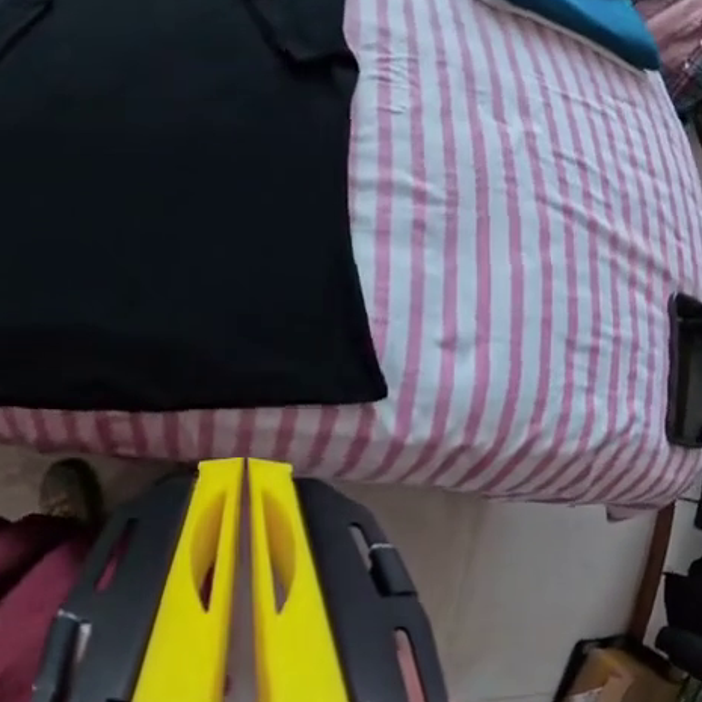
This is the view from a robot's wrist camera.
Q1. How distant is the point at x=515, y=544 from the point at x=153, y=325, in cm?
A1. about 143.9 cm

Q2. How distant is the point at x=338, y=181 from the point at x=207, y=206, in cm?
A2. about 17.2 cm

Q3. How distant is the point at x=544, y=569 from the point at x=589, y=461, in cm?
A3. about 108.7 cm

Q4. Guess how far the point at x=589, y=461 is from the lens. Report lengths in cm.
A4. about 61.1 cm

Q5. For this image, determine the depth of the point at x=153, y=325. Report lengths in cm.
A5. about 46.1 cm

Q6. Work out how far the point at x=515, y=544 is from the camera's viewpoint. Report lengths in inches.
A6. about 55.0 in

